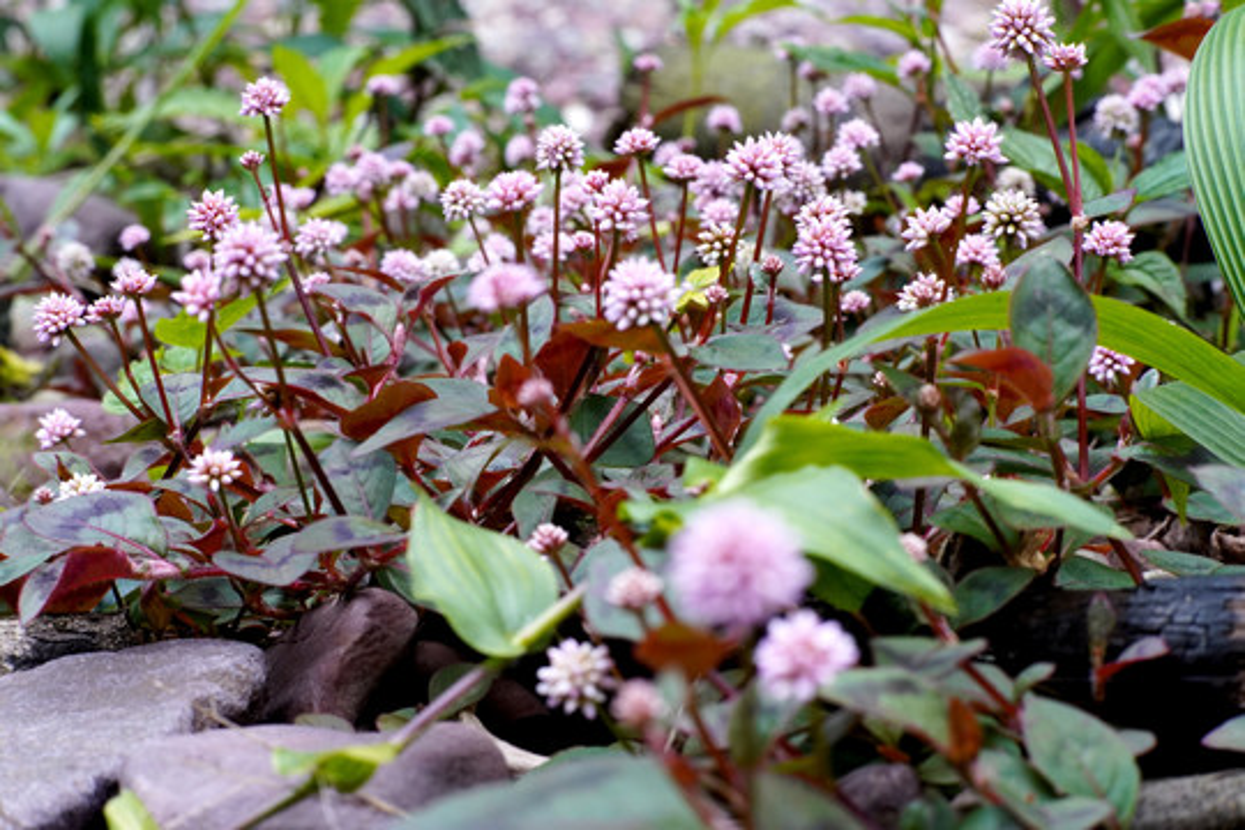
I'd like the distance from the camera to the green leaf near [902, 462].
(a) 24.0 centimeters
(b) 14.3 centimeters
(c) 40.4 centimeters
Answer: (a) 24.0 centimeters
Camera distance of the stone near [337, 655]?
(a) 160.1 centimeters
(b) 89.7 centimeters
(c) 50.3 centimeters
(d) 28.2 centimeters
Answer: (d) 28.2 centimeters
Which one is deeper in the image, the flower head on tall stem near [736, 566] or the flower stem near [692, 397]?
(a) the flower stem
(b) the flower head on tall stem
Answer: (a) the flower stem
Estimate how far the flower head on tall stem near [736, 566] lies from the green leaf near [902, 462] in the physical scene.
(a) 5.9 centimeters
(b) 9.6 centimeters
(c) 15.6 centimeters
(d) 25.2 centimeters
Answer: (a) 5.9 centimeters
